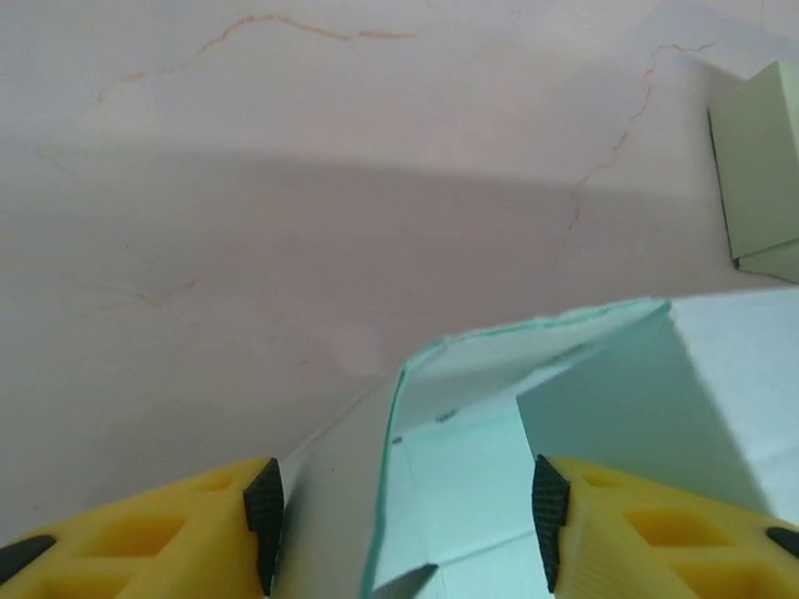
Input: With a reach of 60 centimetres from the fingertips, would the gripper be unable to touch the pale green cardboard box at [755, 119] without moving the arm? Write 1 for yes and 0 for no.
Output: 0
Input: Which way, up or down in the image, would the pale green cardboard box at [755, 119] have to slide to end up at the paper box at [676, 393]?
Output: down
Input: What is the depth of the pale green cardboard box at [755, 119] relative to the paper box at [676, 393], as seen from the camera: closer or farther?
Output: farther
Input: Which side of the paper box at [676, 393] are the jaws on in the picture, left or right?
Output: left
